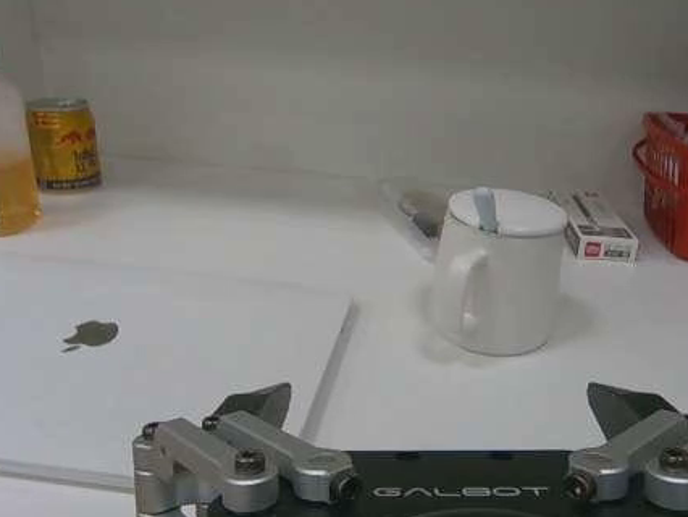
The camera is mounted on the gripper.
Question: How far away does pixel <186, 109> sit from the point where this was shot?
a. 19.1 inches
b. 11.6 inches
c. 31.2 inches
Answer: c.

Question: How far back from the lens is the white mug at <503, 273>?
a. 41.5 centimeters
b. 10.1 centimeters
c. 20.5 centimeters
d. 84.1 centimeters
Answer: a.

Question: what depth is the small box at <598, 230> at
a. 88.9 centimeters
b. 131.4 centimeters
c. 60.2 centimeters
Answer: c.

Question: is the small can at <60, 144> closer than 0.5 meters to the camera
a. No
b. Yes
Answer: a.

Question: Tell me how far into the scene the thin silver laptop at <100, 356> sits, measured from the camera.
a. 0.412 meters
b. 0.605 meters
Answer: a.

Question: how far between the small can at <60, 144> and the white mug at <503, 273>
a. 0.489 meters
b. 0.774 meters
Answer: a.

